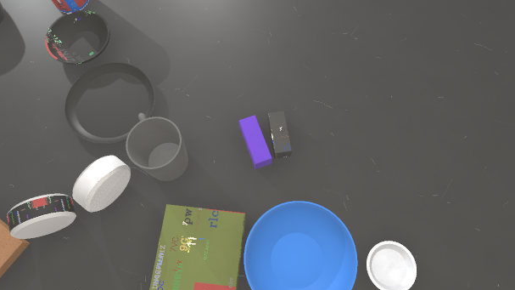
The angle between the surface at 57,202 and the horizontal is 54 deg.
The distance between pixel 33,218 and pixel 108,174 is 109 mm.
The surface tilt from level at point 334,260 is 37 deg.
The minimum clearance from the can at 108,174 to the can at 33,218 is 7 mm.
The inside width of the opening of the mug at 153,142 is 75 mm.
